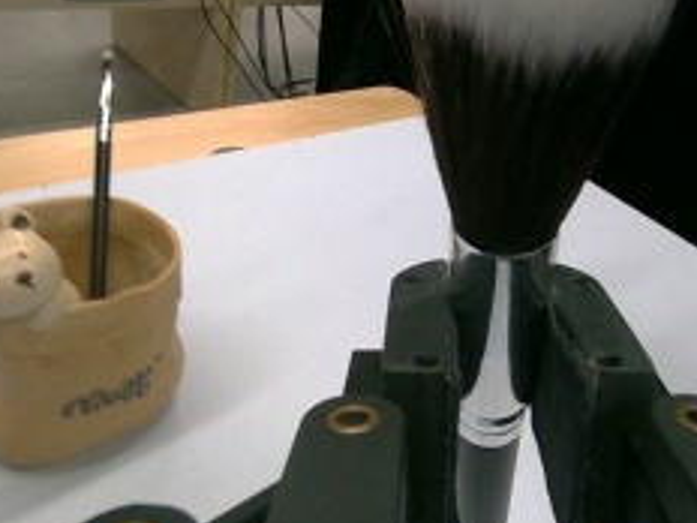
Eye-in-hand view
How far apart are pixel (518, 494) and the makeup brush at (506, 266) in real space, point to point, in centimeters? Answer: 23.0
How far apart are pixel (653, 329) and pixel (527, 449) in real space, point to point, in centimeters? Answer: 15.3
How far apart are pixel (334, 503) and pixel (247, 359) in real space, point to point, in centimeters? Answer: 27.1
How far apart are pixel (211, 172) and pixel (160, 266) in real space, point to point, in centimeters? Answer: 19.3
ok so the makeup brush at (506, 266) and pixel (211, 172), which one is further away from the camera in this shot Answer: pixel (211, 172)
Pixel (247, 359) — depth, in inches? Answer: 12.8
